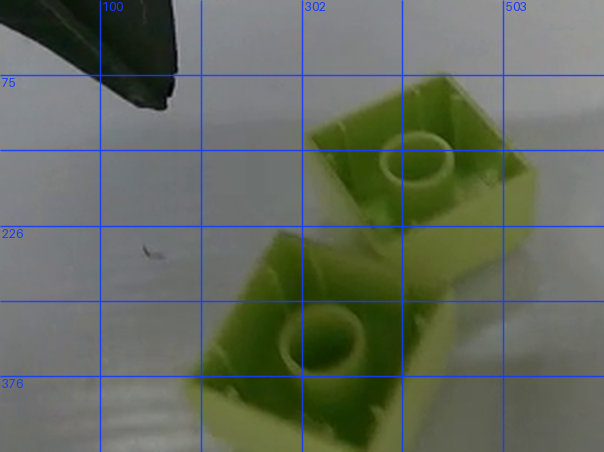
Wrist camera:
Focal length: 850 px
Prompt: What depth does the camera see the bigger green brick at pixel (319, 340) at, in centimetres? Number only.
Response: 13.6

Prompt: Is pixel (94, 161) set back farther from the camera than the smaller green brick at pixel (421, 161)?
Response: Yep.

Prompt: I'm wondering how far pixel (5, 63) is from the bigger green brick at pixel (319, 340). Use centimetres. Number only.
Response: 12.9

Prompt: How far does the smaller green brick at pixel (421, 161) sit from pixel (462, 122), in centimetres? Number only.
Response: 1.1

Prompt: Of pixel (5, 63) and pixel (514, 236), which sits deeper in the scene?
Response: pixel (5, 63)

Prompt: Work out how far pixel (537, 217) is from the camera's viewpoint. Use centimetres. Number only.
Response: 16.3

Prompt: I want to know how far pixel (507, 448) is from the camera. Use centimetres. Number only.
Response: 13.7

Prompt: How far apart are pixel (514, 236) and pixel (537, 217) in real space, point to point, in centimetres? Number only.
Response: 1.1

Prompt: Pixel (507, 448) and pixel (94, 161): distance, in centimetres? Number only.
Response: 11.0

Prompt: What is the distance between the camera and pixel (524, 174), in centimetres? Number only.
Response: 14.3

